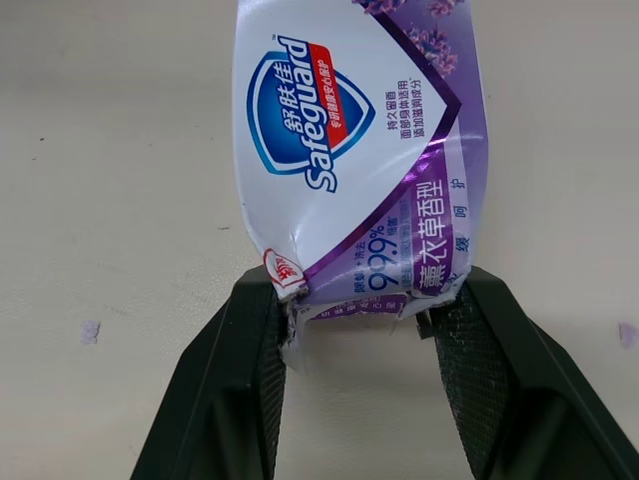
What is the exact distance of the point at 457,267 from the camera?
0.074 meters

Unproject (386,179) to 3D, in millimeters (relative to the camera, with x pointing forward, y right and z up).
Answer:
(81, 14, 13)

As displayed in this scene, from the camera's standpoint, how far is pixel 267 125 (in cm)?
9.1

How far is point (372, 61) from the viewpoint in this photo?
0.300 ft

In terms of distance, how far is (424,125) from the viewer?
0.277ft

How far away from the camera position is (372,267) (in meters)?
0.076

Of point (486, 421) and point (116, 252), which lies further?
point (116, 252)

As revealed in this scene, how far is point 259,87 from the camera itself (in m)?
0.093

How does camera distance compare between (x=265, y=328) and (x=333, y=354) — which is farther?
(x=333, y=354)

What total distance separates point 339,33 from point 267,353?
0.076 m

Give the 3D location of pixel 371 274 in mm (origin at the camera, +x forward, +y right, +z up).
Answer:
(76, 10, -7)

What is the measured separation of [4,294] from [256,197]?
8.8 centimetres

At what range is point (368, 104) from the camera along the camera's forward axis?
8.9cm

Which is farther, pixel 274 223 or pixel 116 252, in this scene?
pixel 116 252

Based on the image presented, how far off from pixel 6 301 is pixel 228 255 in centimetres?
6.7

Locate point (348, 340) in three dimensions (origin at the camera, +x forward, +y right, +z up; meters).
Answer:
(0.101, 0.007, -0.026)

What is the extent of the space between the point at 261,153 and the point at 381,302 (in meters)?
0.043

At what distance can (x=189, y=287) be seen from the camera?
0.372 feet

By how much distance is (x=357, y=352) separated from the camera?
3.93 inches

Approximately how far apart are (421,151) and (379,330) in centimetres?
4.6

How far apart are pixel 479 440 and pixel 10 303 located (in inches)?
5.11
